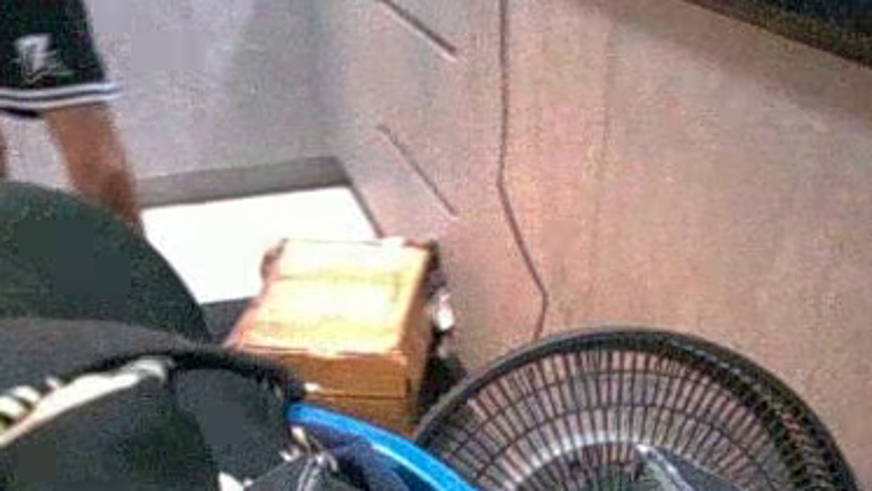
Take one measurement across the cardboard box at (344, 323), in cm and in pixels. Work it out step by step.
Physical size ≈ 24.9 cm
Edges: (254, 304), (430, 342)
Size in pixels = √((430 − 254)² + (342 − 304)²) = 180 px
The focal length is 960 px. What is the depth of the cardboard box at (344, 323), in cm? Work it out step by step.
Distance = focal length × physical size ÷ size in pixels = 960 × 24.9 ÷ 180 = 132.8 cm
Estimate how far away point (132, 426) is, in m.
0.285
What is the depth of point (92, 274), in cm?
54.5
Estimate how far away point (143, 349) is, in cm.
34.6
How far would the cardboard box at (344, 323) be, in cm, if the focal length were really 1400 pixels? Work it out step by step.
Distance = focal length × physical size ÷ size in pixels = 1400 × 24.9 ÷ 180 = 193.7 cm
